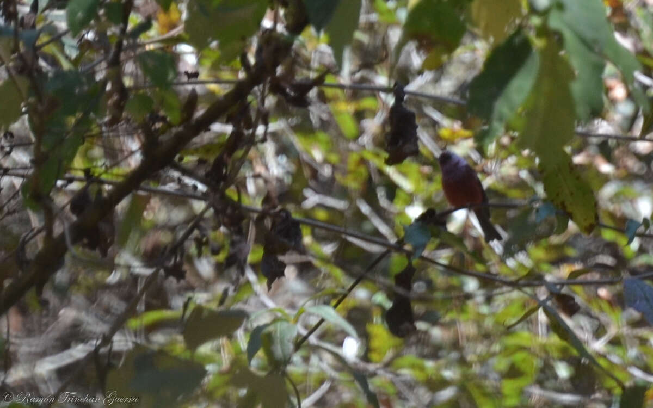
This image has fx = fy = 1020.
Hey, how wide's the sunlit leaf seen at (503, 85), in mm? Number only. 48
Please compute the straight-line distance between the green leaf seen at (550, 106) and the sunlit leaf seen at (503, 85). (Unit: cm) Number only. 4.7
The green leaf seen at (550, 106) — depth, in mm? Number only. 911
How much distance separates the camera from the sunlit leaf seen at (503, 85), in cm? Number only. 92.4
